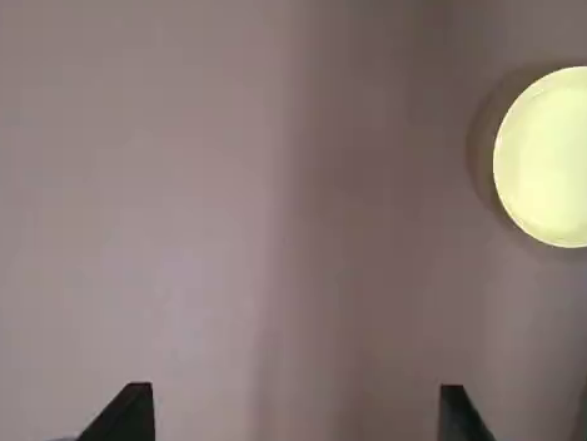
What distance is the spot at x=371, y=283 from the camera at (millimeters)? Roughly 516 mm.
What's the camera depth reading for the spot at x=477, y=80 (millimeters)? Roughly 494 mm.
the depth at the spot at x=70, y=134 (millimeters)? Roughly 497 mm.
